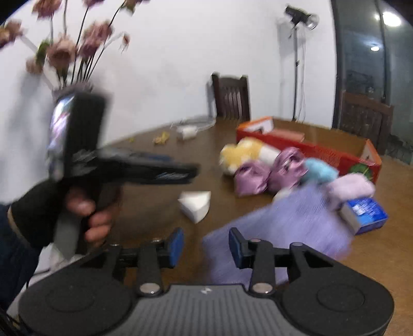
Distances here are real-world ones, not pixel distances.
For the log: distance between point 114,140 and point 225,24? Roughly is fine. 0.96 m
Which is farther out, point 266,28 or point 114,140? point 266,28
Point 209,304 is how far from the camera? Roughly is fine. 0.05 m
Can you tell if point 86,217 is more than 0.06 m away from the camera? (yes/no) yes
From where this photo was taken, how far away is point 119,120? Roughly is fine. 0.64 m
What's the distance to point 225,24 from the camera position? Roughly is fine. 0.86 m
